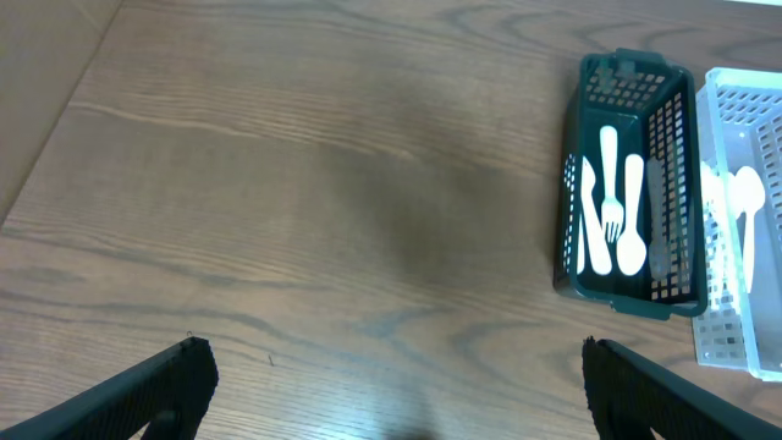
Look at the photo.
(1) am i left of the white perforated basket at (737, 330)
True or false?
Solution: true
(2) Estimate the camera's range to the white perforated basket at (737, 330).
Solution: 14.8 inches from the camera.
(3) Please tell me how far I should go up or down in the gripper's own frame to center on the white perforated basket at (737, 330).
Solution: Go 7.4 inches down.
